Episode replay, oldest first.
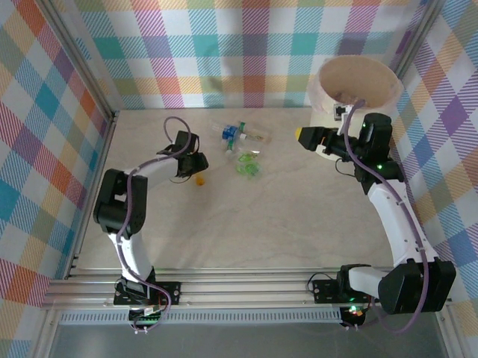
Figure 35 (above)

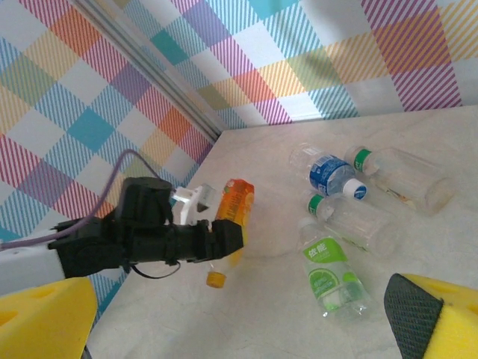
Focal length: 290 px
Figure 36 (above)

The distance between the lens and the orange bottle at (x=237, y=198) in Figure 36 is 0.534 metres.
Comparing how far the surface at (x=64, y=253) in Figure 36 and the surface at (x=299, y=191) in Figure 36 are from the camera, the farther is the surface at (x=299, y=191) in Figure 36.
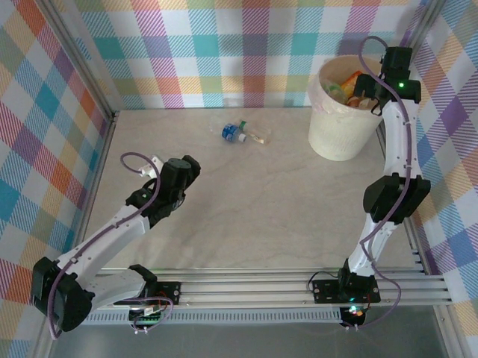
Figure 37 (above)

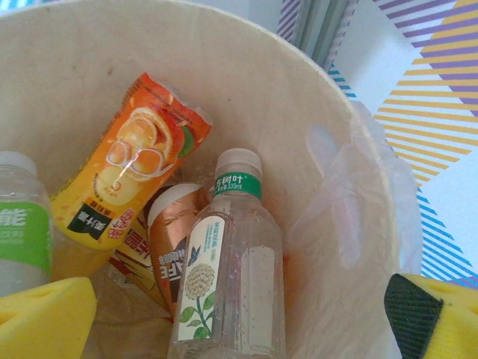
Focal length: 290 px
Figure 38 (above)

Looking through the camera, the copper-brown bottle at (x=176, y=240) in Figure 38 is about 0.216 metres away.
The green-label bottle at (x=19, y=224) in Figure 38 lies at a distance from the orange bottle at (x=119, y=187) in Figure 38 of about 0.066 metres.
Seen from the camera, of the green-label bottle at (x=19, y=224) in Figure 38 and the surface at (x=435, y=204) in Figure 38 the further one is the surface at (x=435, y=204) in Figure 38.
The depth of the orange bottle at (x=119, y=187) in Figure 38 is 0.205 metres.
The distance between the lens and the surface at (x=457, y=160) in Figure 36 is 0.412 metres.
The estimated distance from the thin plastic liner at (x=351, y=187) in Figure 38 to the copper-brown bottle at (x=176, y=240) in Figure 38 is 0.129 metres.
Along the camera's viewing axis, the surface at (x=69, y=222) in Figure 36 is 0.409 metres out.
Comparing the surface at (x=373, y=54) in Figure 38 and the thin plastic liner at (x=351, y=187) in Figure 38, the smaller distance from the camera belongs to the thin plastic liner at (x=351, y=187) in Figure 38.
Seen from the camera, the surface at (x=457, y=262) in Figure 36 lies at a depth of 0.340 metres.
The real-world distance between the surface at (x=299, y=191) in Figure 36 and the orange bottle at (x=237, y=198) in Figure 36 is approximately 0.129 metres.
